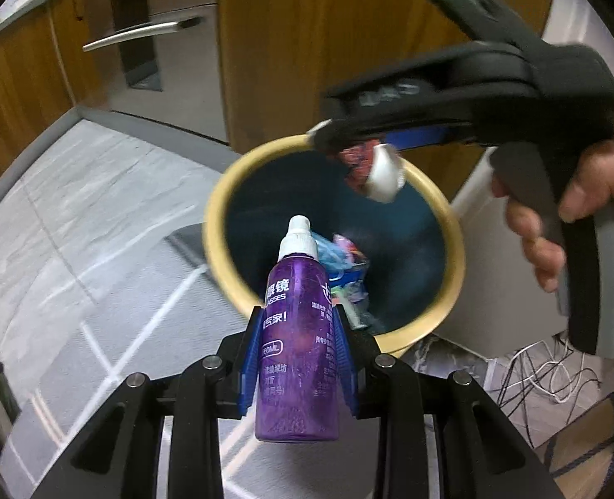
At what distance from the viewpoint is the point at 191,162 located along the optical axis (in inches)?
25.13

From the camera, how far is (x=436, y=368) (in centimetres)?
41.8

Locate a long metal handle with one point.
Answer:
(140, 35)

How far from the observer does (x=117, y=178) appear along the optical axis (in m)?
0.591

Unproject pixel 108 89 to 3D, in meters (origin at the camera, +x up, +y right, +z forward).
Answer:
(0.536, -0.647, 0.529)

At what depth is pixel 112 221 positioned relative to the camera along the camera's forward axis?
1.681 ft

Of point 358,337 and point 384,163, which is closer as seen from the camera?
point 358,337

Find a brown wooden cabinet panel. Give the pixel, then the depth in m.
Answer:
[299, 53], 0.287 m

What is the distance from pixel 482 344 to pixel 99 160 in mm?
1200

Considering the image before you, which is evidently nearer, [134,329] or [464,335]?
[134,329]

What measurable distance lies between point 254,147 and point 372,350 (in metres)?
0.482

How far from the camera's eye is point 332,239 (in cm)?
41.5

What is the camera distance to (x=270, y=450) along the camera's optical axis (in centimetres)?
15.3

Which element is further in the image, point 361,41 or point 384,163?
point 361,41

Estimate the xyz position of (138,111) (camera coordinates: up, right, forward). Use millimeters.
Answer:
(413, -492, 557)

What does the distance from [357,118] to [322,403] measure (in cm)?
10.9

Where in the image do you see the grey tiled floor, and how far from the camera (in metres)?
(90, 211), 0.520 metres

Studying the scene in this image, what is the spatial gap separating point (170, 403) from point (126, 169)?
2.640 ft

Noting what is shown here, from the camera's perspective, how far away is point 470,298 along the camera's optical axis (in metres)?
0.329

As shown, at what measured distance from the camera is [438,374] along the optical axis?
16.21 inches
